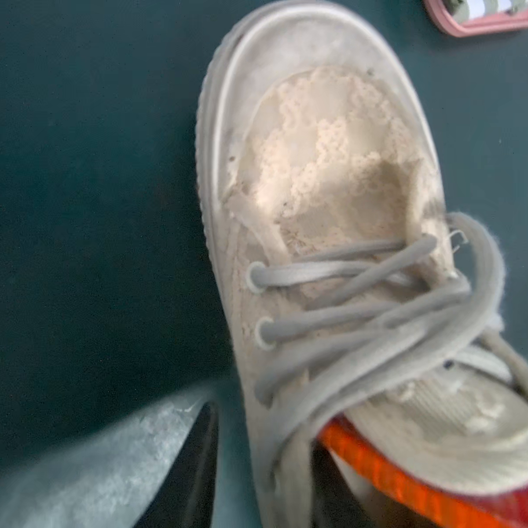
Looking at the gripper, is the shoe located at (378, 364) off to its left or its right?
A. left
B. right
B
